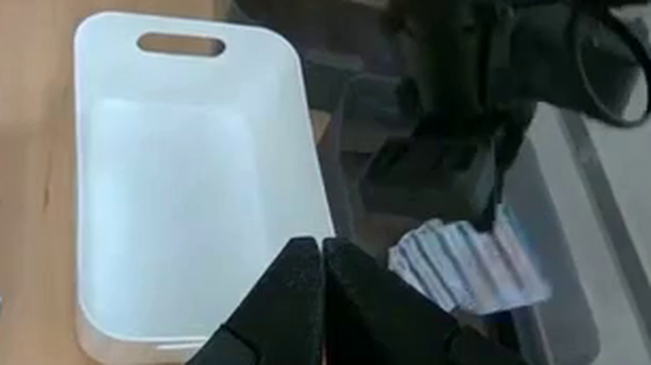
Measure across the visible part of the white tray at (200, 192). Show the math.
Actual span ≈ 15.5 cm
Edge pixels: (78, 189), (322, 187)
Apparent span = √((322 - 78)² + (189 - 187)²) = 244 px
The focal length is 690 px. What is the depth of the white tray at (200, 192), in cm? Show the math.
Depth = focal length × actual span / apparent span = 690 × 15.5 / 244 = 43.8 cm
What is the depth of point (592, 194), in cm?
186.7
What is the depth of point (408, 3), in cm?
31.0
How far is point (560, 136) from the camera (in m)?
1.939
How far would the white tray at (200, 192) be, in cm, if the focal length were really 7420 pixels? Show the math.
Depth = focal length × actual span / apparent span = 7420 × 15.5 / 244 = 471.4 cm
